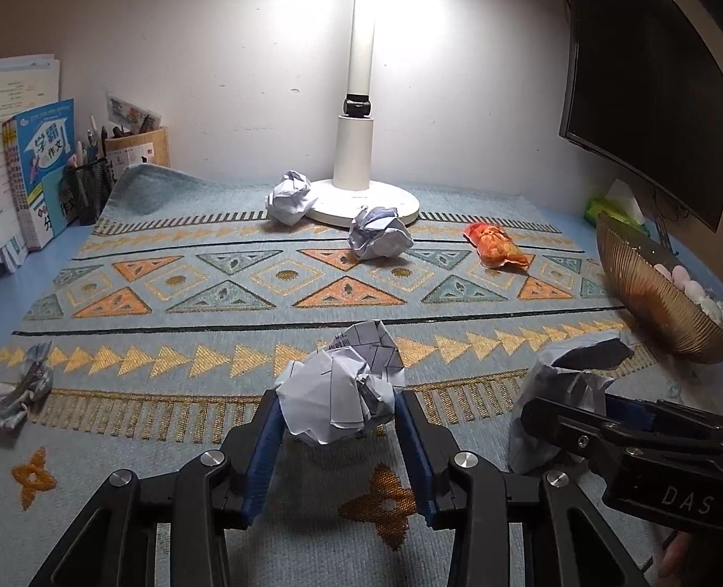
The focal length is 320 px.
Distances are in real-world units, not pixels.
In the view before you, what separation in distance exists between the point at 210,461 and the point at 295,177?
303 mm

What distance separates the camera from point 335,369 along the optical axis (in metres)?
0.11

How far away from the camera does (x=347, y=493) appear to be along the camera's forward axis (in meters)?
0.12

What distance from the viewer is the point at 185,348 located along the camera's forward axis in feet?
0.60

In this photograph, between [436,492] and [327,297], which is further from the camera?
[327,297]

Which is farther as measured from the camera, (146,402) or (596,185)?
(596,185)

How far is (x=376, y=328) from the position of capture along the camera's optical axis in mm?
139

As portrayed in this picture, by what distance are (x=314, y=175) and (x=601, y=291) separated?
1.414 feet

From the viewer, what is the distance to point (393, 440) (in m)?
0.15

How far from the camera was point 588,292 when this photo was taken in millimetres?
302

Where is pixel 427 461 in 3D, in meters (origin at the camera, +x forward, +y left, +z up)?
(0.075, -0.018, -0.044)

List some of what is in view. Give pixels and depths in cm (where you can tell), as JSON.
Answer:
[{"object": "ribbed gold bowl", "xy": [652, 292]}, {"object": "crumpled white paper ball", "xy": [341, 390], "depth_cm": 10.5}, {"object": "patterned rug", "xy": [237, 292], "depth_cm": 23.6}, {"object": "small crumpled wrapper", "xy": [19, 390]}, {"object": "orange snack packet", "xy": [497, 245], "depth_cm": 30.9}, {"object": "larger grey crumpled paper", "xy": [569, 370], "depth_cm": 12.2}]

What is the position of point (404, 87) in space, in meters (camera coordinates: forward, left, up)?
(0.402, -0.070, 0.308)

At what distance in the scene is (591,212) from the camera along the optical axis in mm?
552

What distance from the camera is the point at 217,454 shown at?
0.230 ft

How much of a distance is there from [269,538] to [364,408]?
0.07 meters

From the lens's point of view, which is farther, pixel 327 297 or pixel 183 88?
pixel 183 88

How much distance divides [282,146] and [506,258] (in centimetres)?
34.0
